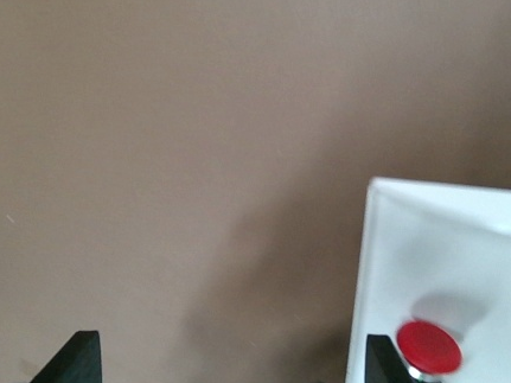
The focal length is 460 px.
### What's the straight-line gap from fingertip to the red button @ x=428, y=349?
1: 9.0 cm
2: 14.8 cm
3: 39.7 cm
4: 24.2 cm
2: 14.8 cm

